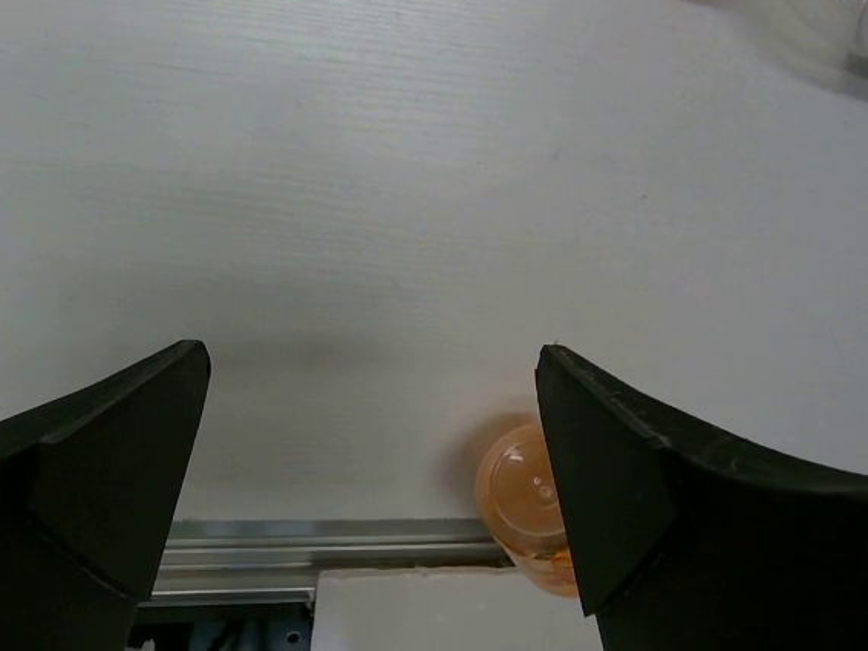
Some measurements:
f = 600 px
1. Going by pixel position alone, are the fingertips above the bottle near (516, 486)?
Yes.
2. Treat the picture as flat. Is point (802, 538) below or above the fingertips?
Below.
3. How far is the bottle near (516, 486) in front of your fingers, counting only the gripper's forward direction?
2.3 cm.
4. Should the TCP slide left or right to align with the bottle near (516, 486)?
Right.
